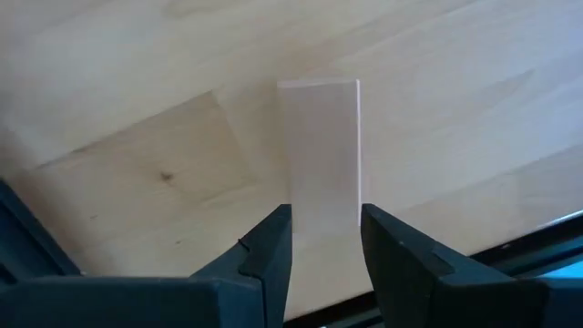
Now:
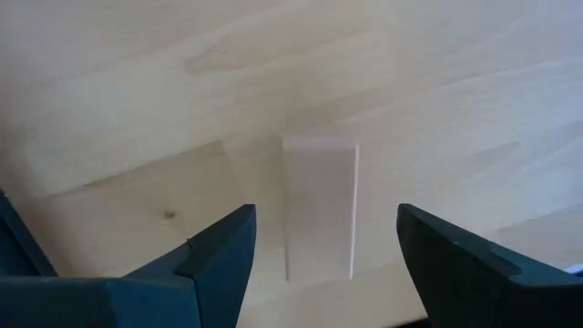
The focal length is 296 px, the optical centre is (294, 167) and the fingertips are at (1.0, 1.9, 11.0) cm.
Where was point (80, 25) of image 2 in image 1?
out of view
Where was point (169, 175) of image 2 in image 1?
[162, 134]
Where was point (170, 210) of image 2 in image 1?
[167, 172]
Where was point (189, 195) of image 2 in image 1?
[184, 154]
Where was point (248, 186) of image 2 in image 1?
[245, 138]
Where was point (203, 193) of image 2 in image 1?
[199, 150]
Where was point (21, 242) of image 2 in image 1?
[17, 215]
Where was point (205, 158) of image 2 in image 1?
[197, 111]
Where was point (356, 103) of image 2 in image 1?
[353, 39]
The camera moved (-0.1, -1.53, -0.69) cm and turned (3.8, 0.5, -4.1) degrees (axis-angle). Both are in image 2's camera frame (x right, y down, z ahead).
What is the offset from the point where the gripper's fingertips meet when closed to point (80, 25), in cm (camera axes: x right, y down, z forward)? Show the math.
Same point in image 1: out of view, so can't triangulate
Depth by eye ≈ 12.4 cm
Right of the camera ≈ -9.1 cm
Down from the camera ≈ -6.1 cm
Offset = (right, down, depth) − fingertips = (-9.1, -6.1, 12.4) − (1.0, 1.9, 11.0) = (-10.1, -8.0, 1.4) cm
Would closing now pinch that exact spot? no
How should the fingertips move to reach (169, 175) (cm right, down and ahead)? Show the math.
Same point in image 1: (162, 134)
Lens distortion: small
With the camera's turn undone = (162, 134) rotated by (-3.8, -0.5, 4.1) degrees = (162, 144)
Disparity in y = 144 − 175 = -31 px
Pixels from centre = 144 − 167 = -23 px
Depth = (focal length × move down − pixels from centre × move ahead) ÷ disparity = (296 × (-1.53) − (-23) × (-0.69)) ÷ (-31) = (-452.88 − 15.87) ÷ (-31) = -468.75 ÷ (-31) = 15.1 cm
Right of the camera = (x − centre x) × depth ÷ focal length = (169 − 294) × 15.1 ÷ 296 = -6.4 cm
Down from the camera = (y − centre y) × depth ÷ focal length = (175 − 167) × 15.1 ÷ 296 = 0.4 cm
Offset = (right, down, depth) − fingertips = (-6.4, 0.4, 15.1) − (1.0, 1.9, 11.0) = (-7.4, -1.5, 4.1) cm
Would closing now pinch that exact spot? no
